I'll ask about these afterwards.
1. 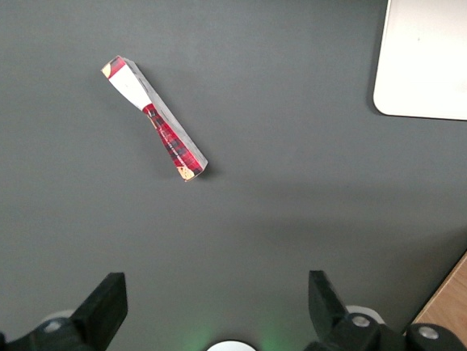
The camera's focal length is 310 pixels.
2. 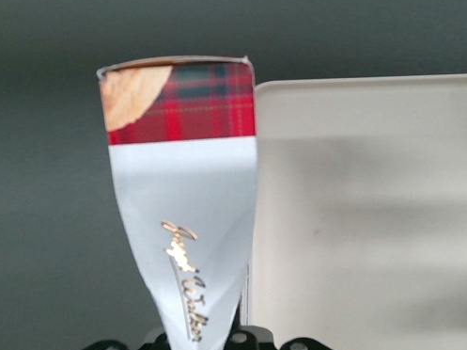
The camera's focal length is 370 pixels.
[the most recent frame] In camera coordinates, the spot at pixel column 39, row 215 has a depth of 34.4 cm.
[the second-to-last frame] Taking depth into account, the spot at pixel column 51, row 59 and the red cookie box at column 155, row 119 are 25.9 cm apart.
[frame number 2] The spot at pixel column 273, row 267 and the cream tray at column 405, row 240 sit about 11.6 cm from each other.
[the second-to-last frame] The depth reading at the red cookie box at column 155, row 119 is 52.3 cm.
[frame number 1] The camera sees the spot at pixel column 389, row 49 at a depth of 55.5 cm.
